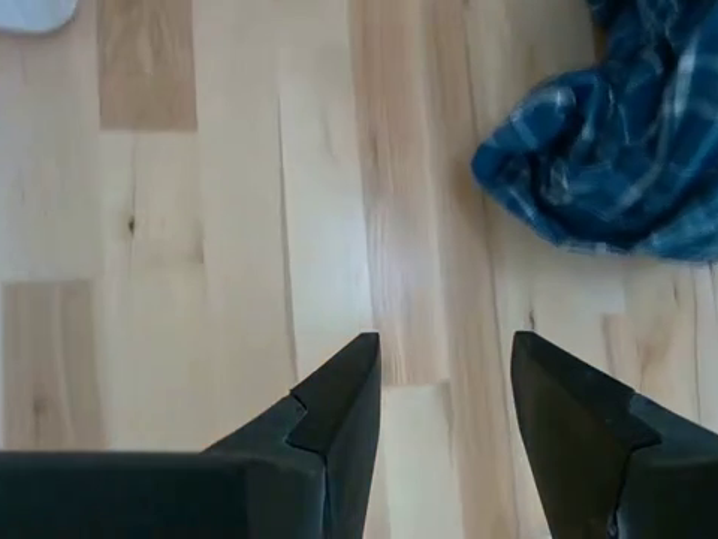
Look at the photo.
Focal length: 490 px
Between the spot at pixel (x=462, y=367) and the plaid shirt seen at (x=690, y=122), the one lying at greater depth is the spot at pixel (x=462, y=367).
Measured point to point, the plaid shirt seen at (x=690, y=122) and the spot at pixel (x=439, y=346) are 169 mm apart.
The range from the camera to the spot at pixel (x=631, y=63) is 237 mm.
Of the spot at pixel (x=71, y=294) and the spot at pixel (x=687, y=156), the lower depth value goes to the spot at pixel (x=687, y=156).
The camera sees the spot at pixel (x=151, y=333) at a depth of 250 mm.
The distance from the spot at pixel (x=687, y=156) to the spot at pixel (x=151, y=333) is 269 mm.
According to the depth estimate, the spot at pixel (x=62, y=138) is 250 mm from the camera.
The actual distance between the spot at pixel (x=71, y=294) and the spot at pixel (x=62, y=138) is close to 77 mm.
